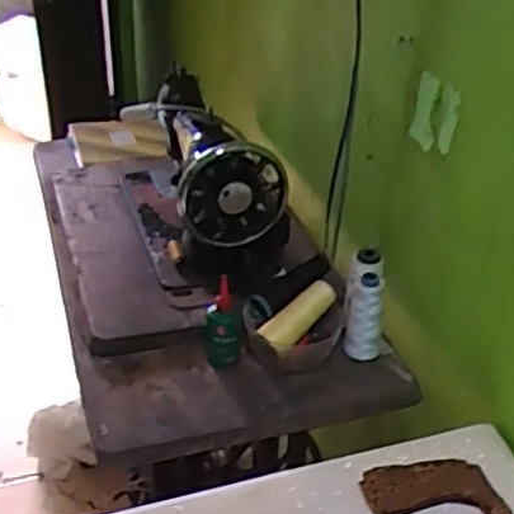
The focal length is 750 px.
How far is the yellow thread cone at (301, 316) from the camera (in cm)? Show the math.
Edges: (269, 344), (334, 290)
Actual span ~ 10.4 cm
Span in pixels = sqrt((334 - 269)**2 + (344 - 290)**2) = 85 px
Distance from the camera = focal length * actual span / span in pixels = 750 * 10.4 / 85 = 91.8 cm
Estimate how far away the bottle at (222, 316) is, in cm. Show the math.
Edges: (221, 275), (225, 368)
Actual span ~ 11.3 cm
Span in pixels = sqrt((225 - 221)**2 + (368 - 275)**2) = 93 px
Distance from the camera = focal length * actual span / span in pixels = 750 * 11.3 / 93 = 91.1 cm
